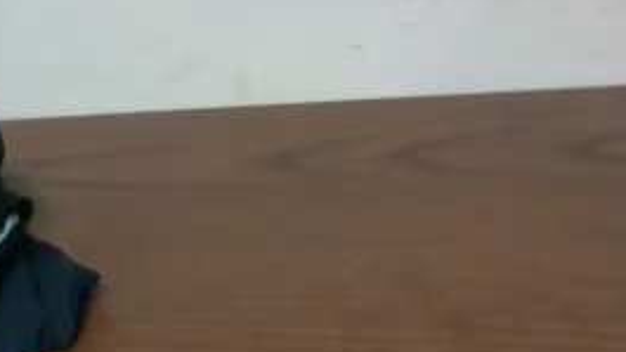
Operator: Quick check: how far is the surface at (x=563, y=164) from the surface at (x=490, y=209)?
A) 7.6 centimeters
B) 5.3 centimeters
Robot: A)
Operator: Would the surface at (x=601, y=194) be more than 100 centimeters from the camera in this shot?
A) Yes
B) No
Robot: B)
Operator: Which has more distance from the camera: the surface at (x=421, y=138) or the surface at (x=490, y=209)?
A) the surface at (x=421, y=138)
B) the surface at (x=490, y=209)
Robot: A)
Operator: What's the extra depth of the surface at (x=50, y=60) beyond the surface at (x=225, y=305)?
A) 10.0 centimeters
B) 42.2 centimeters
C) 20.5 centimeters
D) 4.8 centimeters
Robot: C)
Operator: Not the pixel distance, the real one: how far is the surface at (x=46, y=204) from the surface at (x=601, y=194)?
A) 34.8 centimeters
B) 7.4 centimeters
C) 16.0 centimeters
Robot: A)
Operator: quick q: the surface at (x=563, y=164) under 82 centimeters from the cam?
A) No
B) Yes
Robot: B)
